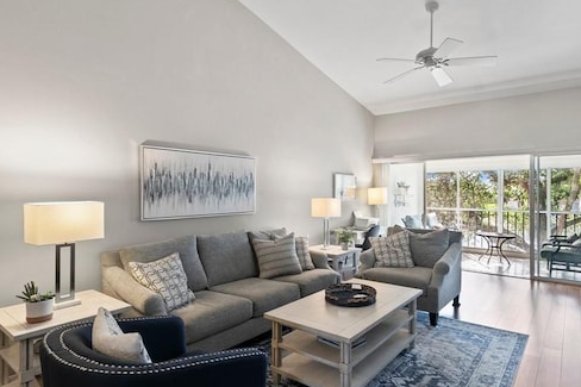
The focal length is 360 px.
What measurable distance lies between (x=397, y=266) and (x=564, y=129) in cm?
350

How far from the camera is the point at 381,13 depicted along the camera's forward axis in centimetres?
382

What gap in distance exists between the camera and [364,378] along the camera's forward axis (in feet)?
7.51

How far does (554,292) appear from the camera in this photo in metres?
4.51

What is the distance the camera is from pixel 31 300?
2280 millimetres

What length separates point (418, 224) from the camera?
6.70 meters

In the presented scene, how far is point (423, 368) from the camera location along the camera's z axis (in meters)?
2.66

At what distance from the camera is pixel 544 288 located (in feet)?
15.4

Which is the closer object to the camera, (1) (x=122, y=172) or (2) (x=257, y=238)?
(1) (x=122, y=172)

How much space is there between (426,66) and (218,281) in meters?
2.96

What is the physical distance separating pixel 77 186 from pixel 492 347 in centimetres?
376

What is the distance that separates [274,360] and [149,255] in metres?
1.41

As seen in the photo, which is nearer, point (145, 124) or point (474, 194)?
point (145, 124)

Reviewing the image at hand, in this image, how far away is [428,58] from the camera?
332 centimetres

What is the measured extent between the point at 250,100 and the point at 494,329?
3700 mm

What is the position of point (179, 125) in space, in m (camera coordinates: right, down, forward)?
(-1.13, -0.70, 3.75)

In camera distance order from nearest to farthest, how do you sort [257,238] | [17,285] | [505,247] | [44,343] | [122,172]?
1. [44,343]
2. [17,285]
3. [122,172]
4. [257,238]
5. [505,247]

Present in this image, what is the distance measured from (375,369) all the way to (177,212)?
239 cm

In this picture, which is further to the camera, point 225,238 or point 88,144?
point 225,238

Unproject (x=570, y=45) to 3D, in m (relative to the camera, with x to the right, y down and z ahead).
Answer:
(3.34, -1.76, 3.96)

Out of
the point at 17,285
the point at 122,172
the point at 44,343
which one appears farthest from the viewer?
the point at 122,172

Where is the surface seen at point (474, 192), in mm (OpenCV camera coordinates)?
(4036, -27, 7473)

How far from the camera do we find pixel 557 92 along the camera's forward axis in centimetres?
499
